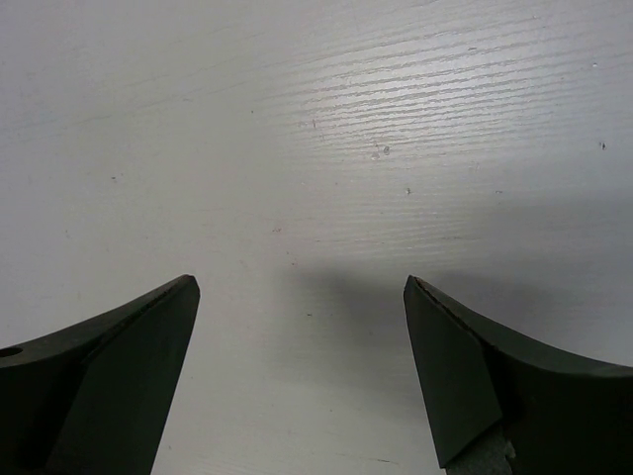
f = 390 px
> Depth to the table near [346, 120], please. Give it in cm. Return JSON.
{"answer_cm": 19.6}
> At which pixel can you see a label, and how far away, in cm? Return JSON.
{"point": null, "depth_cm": null}
